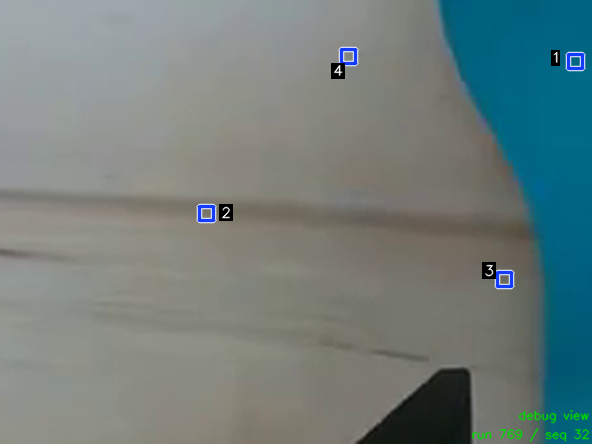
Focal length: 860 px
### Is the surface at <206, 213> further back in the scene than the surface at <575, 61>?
Yes.

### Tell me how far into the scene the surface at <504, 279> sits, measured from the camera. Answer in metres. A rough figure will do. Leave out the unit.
0.12

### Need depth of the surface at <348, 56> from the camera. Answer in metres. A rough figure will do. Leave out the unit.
0.12

